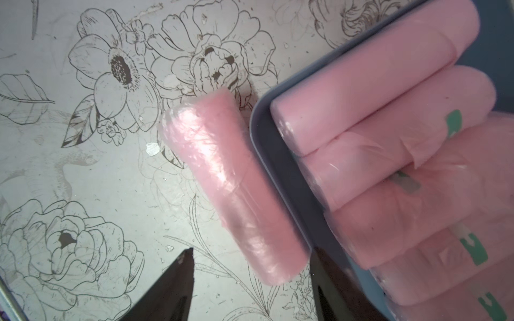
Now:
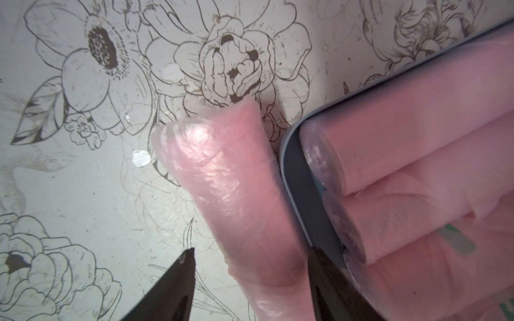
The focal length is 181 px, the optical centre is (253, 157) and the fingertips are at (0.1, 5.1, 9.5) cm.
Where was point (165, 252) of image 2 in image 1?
[176, 224]
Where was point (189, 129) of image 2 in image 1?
[180, 112]
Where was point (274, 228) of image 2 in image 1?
[249, 182]
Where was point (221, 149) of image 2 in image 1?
[203, 124]
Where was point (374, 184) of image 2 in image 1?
[329, 143]
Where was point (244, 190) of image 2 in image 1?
[223, 153]
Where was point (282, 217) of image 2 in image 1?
[255, 173]
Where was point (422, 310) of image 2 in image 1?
[380, 242]
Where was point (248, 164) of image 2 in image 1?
[224, 134]
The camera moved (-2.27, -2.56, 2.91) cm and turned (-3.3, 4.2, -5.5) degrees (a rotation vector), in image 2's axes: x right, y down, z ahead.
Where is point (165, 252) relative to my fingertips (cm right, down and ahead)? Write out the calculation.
In image 1: (176, 224)
Lens distortion: small
Without the rotation = (176, 224) rotated by (3.3, -4.2, 5.5) degrees = (156, 206)
Parallax in y = 206 − 252 = -46 px
Pixels from centre = 206 − 157 = 49 px
Depth = (focal length × move down − pixels from centre × move ahead) ÷ parallax = (181 × (-2.56) − 49 × 2.91) ÷ (-46) = (-463.36 − 142.59) ÷ (-46) = -605.95 ÷ (-46) = 13.2 cm
Right of the camera ≈ -6.4 cm
Down from the camera ≈ 6.4 cm
Offset = (right, down, depth) − fingertips = (-6.4, 6.4, 13.2) − (0.1, 5.1, 9.5) = (-6.5, 1.3, 3.7) cm
Is that point where the fingertips would close? no
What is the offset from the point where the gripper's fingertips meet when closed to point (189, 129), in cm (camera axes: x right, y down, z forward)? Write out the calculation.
In image 1: (180, 112)
Lens distortion: small
Without the rotation = (180, 112) rotated by (3.3, -4.2, 5.5) degrees = (168, 91)
Parallax in y = 91 − 129 = -38 px
Pixels from centre = 91 − 157 = -66 px
Depth = (focal length × move down − pixels from centre × move ahead) ÷ parallax = (181 × (-2.56) − (-66) × 2.91) ÷ (-38) = (-463.36 − (-192.06)) ÷ (-38) = -271.3 ÷ (-38) = 7.1 cm
Right of the camera = (x − centre x) × depth ÷ focal length = (189 − 253) × 7.1 ÷ 181 = -2.5 cm
Down from the camera = (y − centre y) × depth ÷ focal length = (129 − 157) × 7.1 ÷ 181 = -1.1 cm
Offset = (right, down, depth) − fingertips = (-2.5, -1.1, 7.1) − (0.1, 5.1, 9.5) = (-2.6, -6.2, -2.4) cm
Is that point where the fingertips would close? no
